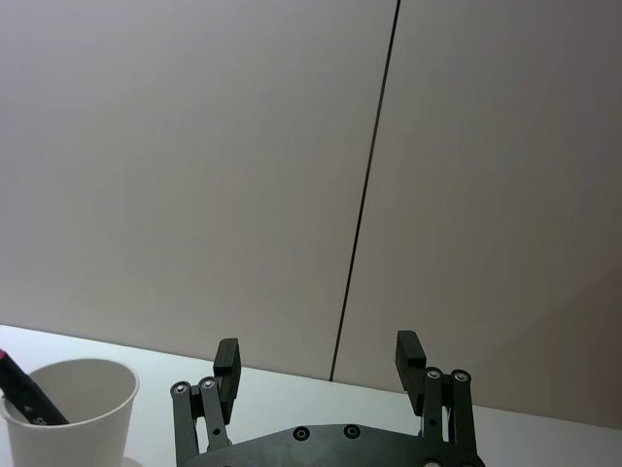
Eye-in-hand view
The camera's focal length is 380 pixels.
What's the depth to pixel (592, 335)? I need it in centimeters. Spell it out. -> Fifty centimetres.
Answer this for the image: pixel (205, 382) closer to the camera than pixel (362, 244)? True or false? -> True.
Depth reading at pixel (30, 347)? I need it in centimeters. Spell it out. -> Fifty-two centimetres.
Tell me how far into the scene pixel (136, 207) sits, measured from the camera. I need it in centimeters. Spell it out. -> Fifty-two centimetres.
How far is pixel (592, 335) from pixel (136, 207)? I need it in centimeters. Spell it out. -> Sixty-four centimetres.
Find the distance between pixel (575, 128) and the camera. I need it in centimeters. Spell it out. -> Forty-five centimetres.
Based on this photo, what's the distance between pixel (30, 347) and pixel (575, 128)? I need it in centimeters. Spell it out. -> Seventy-six centimetres.
